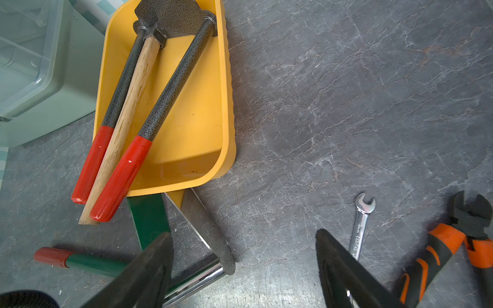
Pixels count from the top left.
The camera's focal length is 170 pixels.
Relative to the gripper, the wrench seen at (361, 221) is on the right.
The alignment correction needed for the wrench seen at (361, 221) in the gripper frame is 5.6 inches to the right and 3.0 inches down.
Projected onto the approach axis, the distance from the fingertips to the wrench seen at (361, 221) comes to 3.4 inches.
